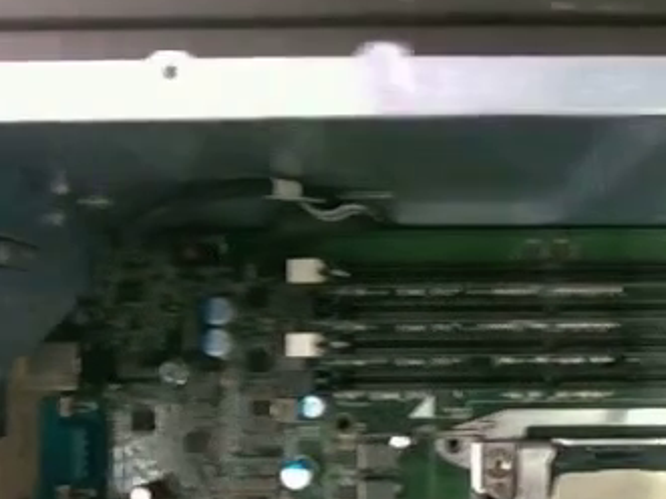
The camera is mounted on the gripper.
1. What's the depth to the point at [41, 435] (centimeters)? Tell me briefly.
The point at [41, 435] appears at a camera distance of 23.0 centimetres.
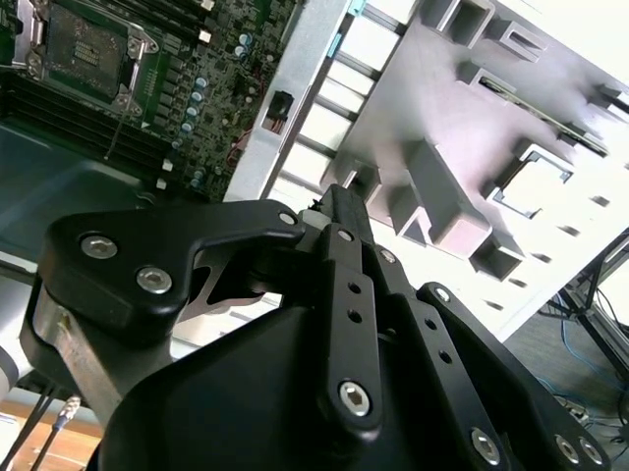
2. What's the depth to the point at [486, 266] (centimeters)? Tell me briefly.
The point at [486, 266] appears at a camera distance of 40.1 centimetres.
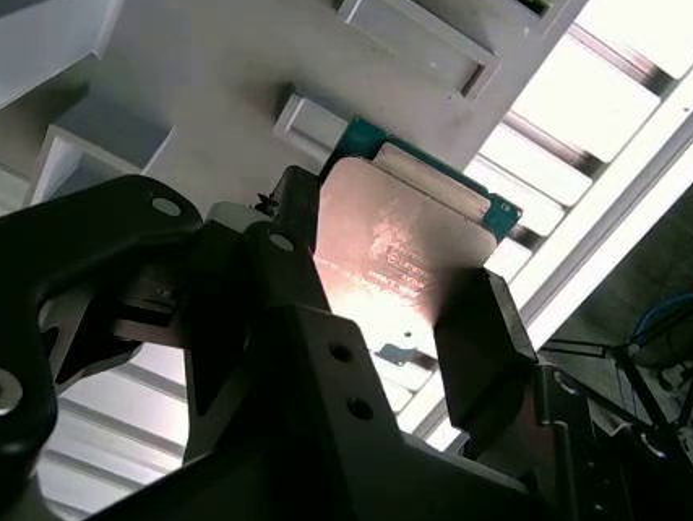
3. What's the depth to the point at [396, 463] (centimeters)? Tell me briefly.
The point at [396, 463] appears at a camera distance of 7.3 centimetres.
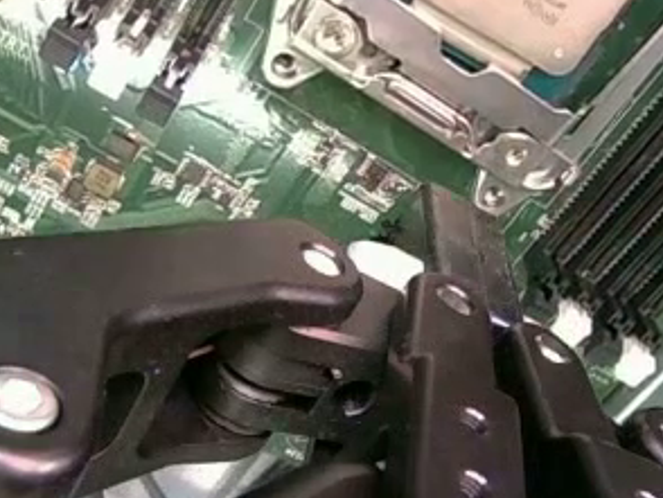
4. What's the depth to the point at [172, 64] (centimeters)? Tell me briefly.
The point at [172, 64] appears at a camera distance of 18.0 centimetres.
